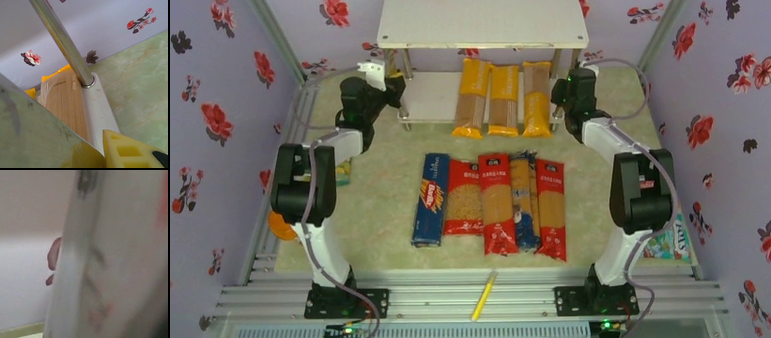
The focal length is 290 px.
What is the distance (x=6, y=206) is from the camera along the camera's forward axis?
0.304 meters

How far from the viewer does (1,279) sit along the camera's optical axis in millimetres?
345

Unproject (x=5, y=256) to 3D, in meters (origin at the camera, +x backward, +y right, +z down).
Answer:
(-0.334, -0.092, 0.003)

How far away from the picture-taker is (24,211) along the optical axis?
1.050 feet

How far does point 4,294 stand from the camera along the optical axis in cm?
35.9

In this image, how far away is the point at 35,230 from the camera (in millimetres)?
341

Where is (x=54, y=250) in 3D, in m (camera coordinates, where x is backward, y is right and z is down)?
(-0.372, -0.038, -0.005)

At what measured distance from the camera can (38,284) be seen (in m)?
0.383

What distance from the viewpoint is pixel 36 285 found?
0.382 metres

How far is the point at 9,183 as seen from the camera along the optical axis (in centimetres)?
29.3

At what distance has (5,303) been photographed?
0.367 m
